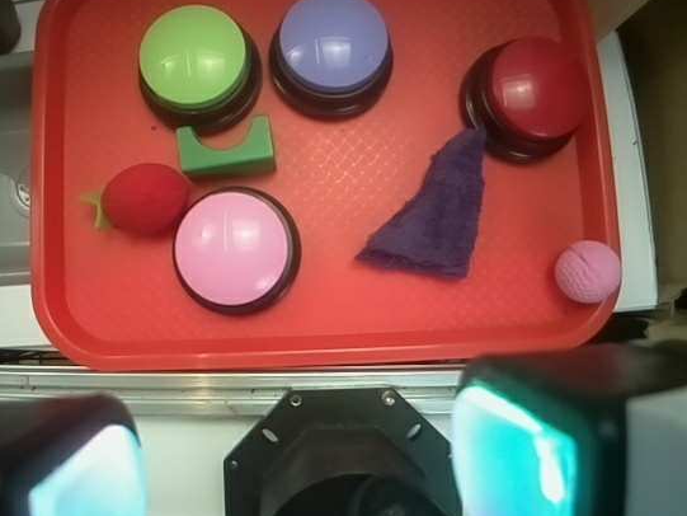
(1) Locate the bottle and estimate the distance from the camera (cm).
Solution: I don't see any bottle in this image.
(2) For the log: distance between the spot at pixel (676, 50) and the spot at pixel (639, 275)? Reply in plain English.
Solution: It's about 17 cm.
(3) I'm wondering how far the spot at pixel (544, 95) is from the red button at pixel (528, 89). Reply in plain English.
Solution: roughly 1 cm
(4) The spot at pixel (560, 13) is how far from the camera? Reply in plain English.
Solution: Approximately 32 cm.
